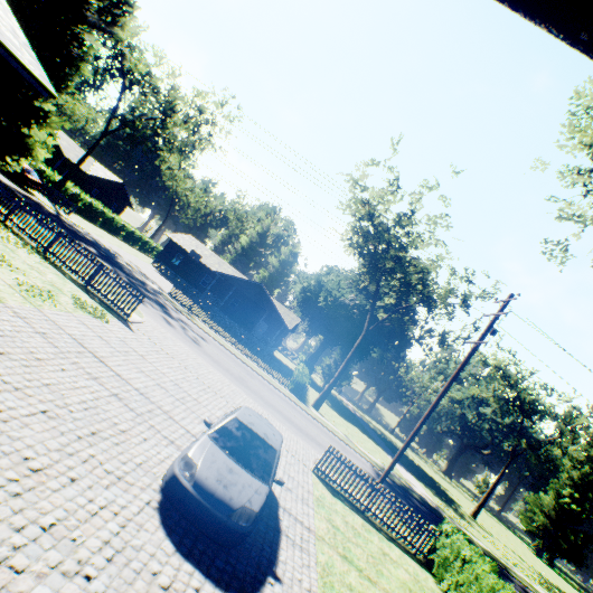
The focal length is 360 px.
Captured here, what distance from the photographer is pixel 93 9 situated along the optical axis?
17949mm

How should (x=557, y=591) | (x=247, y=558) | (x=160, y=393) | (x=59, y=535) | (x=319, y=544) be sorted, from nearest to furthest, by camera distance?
(x=59, y=535) < (x=247, y=558) < (x=319, y=544) < (x=160, y=393) < (x=557, y=591)

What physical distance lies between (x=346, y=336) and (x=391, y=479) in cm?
2923

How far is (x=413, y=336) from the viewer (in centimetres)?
3286

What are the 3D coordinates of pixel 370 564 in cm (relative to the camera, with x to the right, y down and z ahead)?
(215, 777, 1024)

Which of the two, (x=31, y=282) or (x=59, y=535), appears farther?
(x=31, y=282)

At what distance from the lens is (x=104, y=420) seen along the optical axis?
753cm

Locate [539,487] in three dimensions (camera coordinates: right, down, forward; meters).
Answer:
(49.49, 38.96, 72.20)

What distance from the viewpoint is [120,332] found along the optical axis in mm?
13444

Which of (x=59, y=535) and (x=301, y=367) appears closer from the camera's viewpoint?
(x=59, y=535)

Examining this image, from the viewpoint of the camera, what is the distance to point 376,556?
11.0 metres

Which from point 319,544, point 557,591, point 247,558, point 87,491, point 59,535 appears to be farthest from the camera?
point 557,591

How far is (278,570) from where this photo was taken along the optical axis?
6979mm

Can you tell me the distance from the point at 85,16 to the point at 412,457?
233 ft

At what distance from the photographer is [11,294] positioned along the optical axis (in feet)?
32.5

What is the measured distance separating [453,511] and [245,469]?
36.3 m

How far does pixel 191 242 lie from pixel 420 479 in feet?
140

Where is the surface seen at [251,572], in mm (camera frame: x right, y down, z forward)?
(-819, 4976, 6377)

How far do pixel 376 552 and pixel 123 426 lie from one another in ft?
29.7

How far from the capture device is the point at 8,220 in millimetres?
16412

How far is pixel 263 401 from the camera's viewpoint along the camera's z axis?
19.9m

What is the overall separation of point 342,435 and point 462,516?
1930 cm

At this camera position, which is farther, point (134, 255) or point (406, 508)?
point (134, 255)
